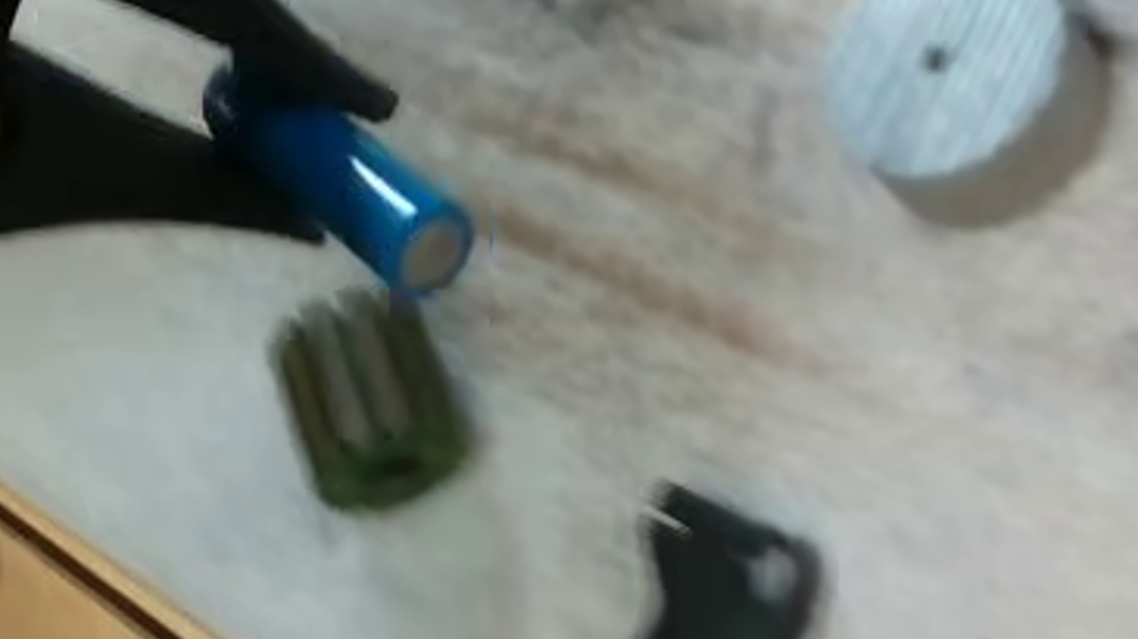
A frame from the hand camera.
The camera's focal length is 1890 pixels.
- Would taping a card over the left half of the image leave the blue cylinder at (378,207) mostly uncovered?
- no
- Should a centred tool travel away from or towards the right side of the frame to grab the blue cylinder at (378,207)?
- away from
